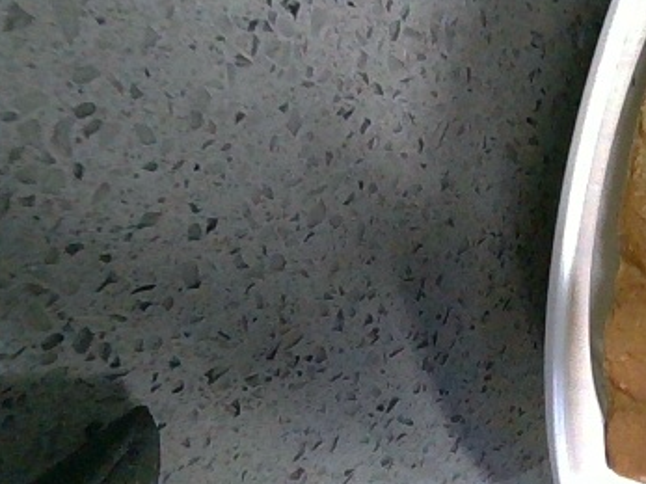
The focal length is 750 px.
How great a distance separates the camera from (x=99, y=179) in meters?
0.093

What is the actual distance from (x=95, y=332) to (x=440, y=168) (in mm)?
62

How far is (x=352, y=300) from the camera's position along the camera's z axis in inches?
4.84

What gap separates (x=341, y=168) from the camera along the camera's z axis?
0.374 feet

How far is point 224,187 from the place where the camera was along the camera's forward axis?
0.339ft

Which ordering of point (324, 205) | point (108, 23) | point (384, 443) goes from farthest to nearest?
point (384, 443), point (324, 205), point (108, 23)

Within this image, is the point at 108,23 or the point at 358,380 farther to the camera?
the point at 358,380

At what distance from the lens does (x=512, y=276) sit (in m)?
0.147

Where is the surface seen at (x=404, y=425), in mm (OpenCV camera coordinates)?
(16, 35, 138)

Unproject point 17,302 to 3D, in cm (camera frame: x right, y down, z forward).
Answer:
(-3.6, 0.7, 9.0)

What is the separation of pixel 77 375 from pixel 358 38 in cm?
6.1

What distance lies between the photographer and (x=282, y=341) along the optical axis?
11.6 centimetres

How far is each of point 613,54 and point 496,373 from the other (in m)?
0.071

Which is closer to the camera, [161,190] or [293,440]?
[161,190]

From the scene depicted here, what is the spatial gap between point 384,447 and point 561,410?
0.034 metres

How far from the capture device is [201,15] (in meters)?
0.095

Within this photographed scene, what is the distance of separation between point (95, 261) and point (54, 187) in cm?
1.1

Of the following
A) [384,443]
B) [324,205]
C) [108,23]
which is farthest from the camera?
[384,443]

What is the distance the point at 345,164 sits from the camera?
0.375ft

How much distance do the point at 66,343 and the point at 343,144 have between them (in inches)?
1.89

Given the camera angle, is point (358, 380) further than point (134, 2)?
Yes

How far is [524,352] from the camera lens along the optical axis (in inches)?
6.17

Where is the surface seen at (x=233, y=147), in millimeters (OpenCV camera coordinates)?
(-12, -12, 103)
